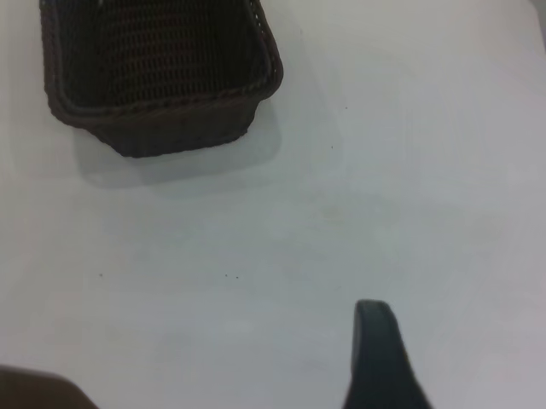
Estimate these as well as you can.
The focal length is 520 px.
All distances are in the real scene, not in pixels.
The point at column 295, row 324 lies at a distance from the point at column 173, row 355 of about 10.3cm.
The segment joining the point at column 491, row 320 and the point at column 68, row 187 has a length of 40.1cm.
Depth comparison of the point at column 68, row 187 and the point at column 173, row 355: the farther is the point at column 68, row 187.
The depth of the point at column 328, row 63 exceeds that of the point at column 295, row 324 by 16.5cm.
The point at column 491, row 320 lies at roughly 45.2cm from the camera.
Relative to the camera, the point at column 444, row 88 sits at a depth of 59.5cm.
In this image, the depth of the point at column 253, row 346 is roughly 42.6cm.
